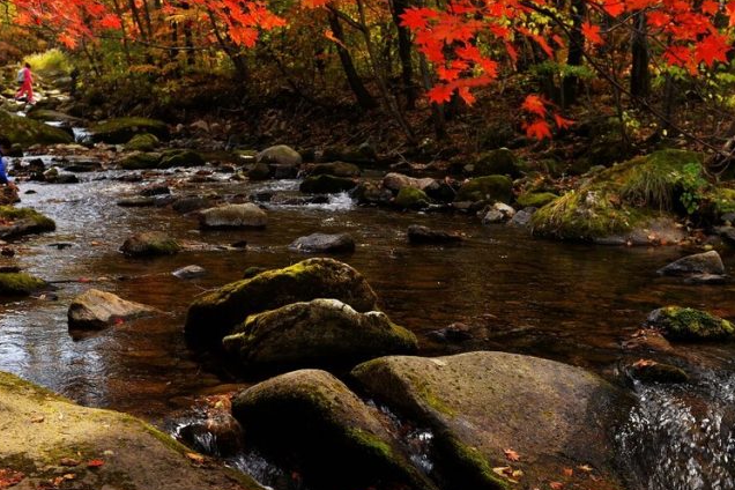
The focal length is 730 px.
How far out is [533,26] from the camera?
1480 cm

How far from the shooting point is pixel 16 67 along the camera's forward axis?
4362 centimetres

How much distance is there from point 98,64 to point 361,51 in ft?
49.0

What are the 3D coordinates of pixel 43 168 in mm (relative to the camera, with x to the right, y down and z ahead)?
(-7941, -1870, 17797)

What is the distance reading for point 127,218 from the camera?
13121 millimetres

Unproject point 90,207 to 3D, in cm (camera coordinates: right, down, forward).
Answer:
(-536, -72, 1405)

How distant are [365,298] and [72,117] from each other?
26025 millimetres

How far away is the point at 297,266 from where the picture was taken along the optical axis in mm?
7103

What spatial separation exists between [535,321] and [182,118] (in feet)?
71.4

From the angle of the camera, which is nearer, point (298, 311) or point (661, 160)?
point (298, 311)

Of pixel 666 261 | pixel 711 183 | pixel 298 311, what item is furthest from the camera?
pixel 711 183

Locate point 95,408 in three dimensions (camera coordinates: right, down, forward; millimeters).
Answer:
(-1805, 1085, 4733)

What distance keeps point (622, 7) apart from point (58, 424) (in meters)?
4.02

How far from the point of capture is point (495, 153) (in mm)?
16262

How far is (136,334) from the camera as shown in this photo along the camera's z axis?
6882mm

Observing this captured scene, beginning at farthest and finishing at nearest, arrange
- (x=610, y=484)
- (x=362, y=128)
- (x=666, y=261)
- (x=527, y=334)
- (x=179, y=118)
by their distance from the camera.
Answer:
(x=179, y=118) > (x=362, y=128) > (x=666, y=261) > (x=527, y=334) > (x=610, y=484)

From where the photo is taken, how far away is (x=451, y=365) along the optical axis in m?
5.51

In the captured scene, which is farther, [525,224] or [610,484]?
[525,224]

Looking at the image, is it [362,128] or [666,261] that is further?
[362,128]

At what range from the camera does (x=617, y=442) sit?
5.14 m

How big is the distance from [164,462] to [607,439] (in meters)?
3.11

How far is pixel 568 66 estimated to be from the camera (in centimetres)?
1408

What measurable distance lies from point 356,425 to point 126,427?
1373 mm
